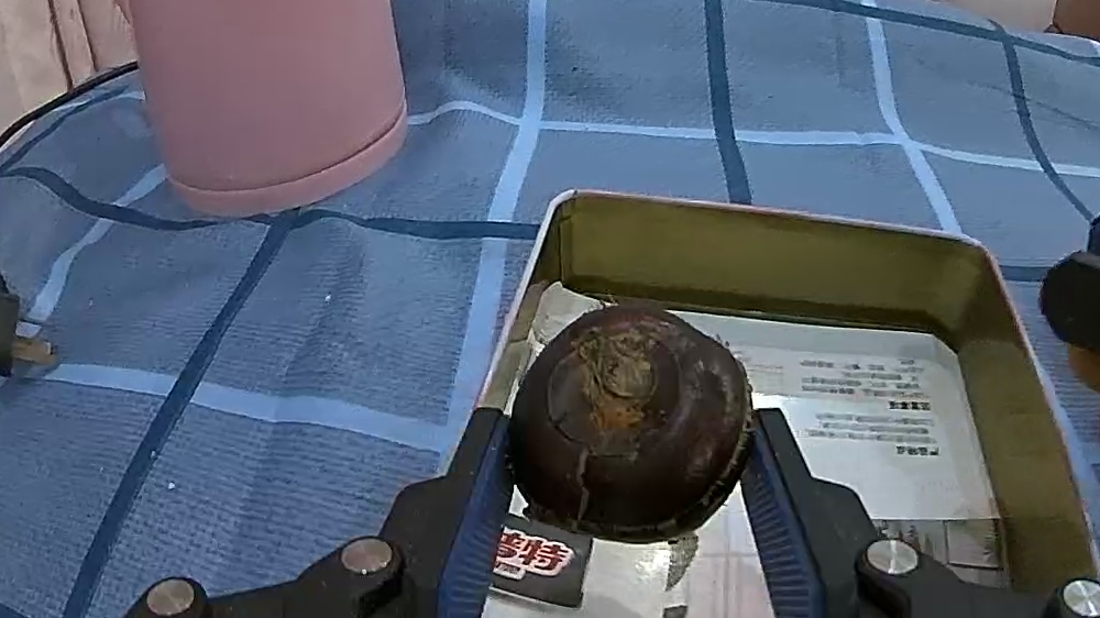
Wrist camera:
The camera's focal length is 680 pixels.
Could the gripper sweep through the whole left half of the photo and hit the part of the open metal tin @ 1018,332? Answer: No.
The open metal tin @ 1018,332 should sit in the middle of the final image. Trimming is not allowed, only adding canvas: which side, left or right? Answer: Right.
